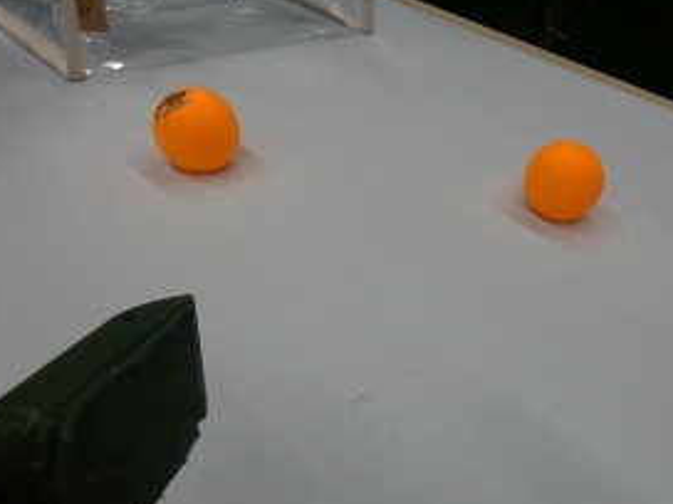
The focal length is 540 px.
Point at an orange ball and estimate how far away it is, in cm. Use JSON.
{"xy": [196, 127], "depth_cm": 24.5}
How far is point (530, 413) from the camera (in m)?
0.184
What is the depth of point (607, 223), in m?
0.284
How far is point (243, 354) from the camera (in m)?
0.187
